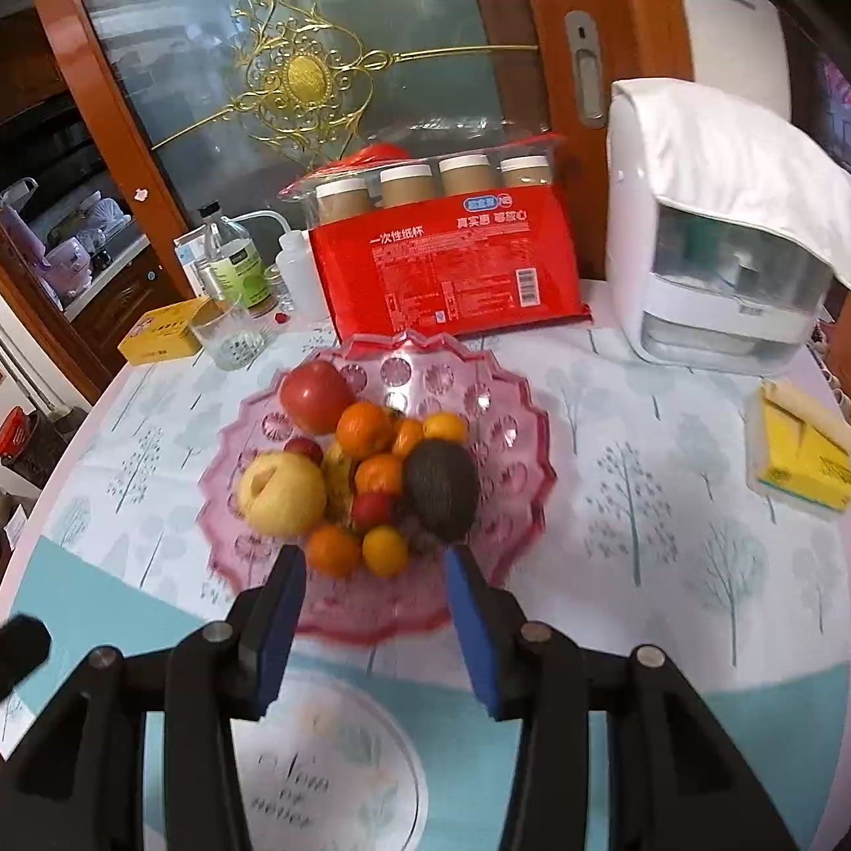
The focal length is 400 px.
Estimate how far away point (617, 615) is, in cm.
23.6
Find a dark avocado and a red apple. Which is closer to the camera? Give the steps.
Dark avocado: pixel (440, 488), depth ≈ 27.0 cm
Red apple: pixel (315, 396), depth ≈ 32.1 cm
Compare the depths: 27.0 < 32.1
Closer to the camera: dark avocado
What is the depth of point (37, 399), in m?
1.164
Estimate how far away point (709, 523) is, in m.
0.247
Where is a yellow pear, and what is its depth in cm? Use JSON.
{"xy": [282, 491], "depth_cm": 27.6}
